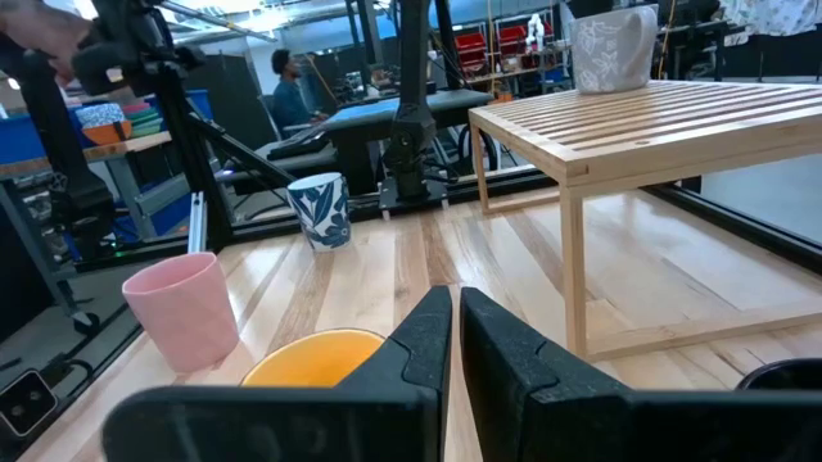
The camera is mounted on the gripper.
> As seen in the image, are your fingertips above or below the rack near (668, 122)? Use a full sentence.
In the image, the fingertips are below the rack near (668, 122).
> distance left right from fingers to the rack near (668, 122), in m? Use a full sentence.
To line the gripper up with the rack near (668, 122), it needs to move 0.19 metres right.
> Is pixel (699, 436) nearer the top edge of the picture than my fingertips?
No.
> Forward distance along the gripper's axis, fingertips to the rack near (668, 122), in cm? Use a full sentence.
The axial distance from the jaws to the rack near (668, 122) is 24 centimetres.
